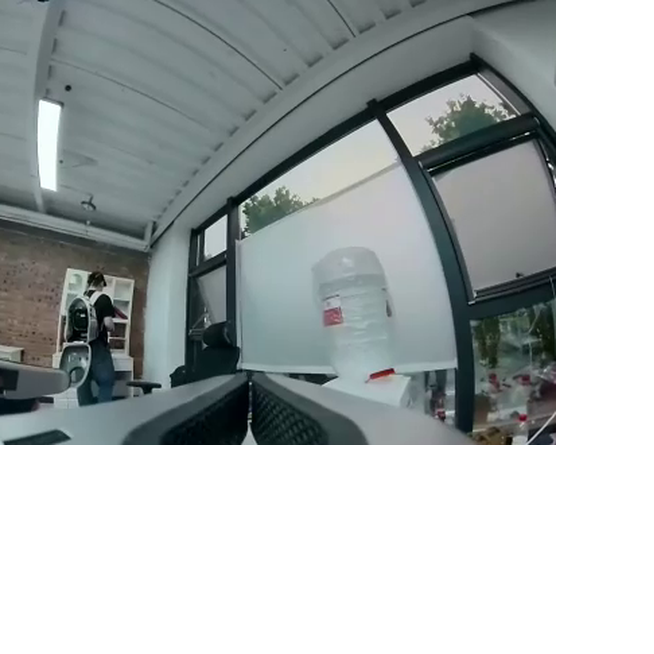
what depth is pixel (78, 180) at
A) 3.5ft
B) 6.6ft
B)
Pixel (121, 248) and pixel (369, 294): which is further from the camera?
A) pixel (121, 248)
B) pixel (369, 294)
A)
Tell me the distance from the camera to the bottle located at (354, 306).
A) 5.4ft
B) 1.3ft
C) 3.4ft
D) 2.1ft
D)
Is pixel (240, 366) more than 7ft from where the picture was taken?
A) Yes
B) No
B)
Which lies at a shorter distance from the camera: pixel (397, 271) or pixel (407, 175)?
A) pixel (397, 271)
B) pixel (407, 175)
A)
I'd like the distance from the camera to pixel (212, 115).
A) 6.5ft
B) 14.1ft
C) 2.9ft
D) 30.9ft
A)
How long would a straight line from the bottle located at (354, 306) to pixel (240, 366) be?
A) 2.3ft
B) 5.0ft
B)
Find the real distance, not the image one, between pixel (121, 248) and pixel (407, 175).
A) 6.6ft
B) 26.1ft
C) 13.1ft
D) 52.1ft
C)
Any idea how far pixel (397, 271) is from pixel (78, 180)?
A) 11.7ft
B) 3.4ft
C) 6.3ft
A)
